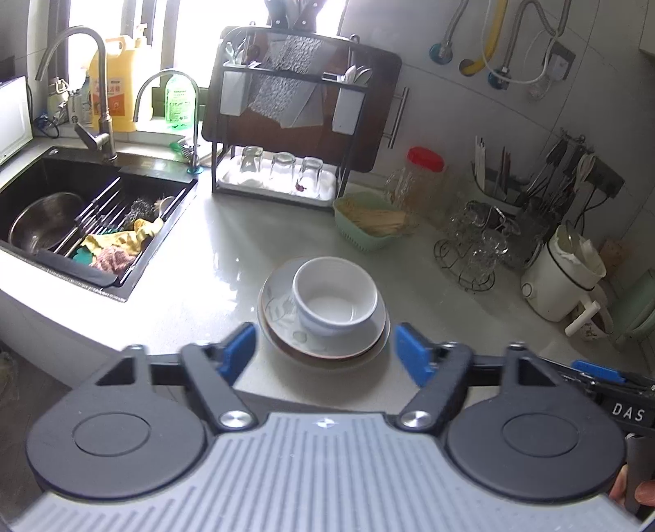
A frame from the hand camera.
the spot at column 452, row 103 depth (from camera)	632 millimetres
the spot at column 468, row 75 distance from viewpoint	578 millimetres
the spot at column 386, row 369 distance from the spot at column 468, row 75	666 millimetres
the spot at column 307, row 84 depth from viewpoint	504 millimetres
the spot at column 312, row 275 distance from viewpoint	457 millimetres
